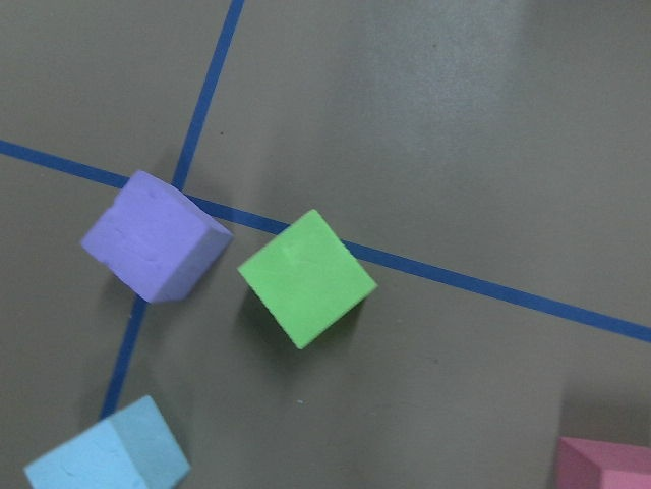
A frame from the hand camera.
What's the depth to the point at (576, 169)? No need to be exact.

about 13 inches

For this image, determine the depth of the point at (369, 193). No need to be exact.

about 13 inches

How far into the scene is the point at (272, 87), counting from the camera? No need to be exact.

about 14 inches

What distance separates the point at (583, 42) from the point at (576, 169)? No need to be exact.

about 4 inches

What's the camera's distance to the point at (585, 358)? No need to be exact.

about 12 inches

In this picture, how far from the camera is the point at (583, 42)? No need to be exact.

about 13 inches

How far does the point at (41, 315) lie from the point of view of this shot? No need to be exact.

about 14 inches

